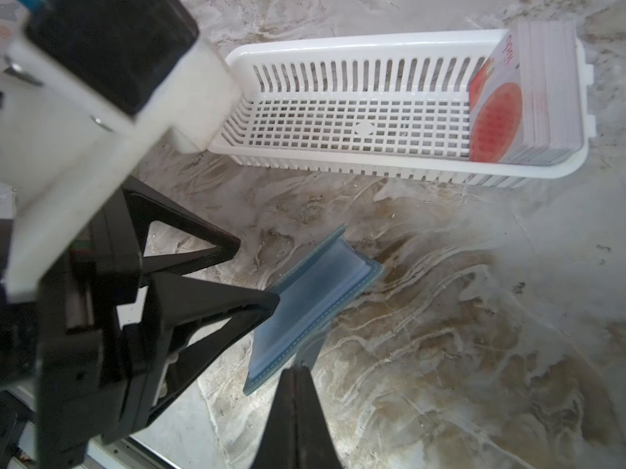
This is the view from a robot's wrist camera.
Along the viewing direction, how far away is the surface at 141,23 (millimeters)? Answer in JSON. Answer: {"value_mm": 58}
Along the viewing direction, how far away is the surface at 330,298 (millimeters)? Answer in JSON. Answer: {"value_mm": 149}
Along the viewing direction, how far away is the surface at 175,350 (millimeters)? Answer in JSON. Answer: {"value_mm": 94}
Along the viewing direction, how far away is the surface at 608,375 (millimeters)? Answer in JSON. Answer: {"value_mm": 174}
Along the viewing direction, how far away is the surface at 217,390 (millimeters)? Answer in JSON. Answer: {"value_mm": 212}
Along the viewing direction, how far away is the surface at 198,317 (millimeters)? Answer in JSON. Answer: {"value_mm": 94}
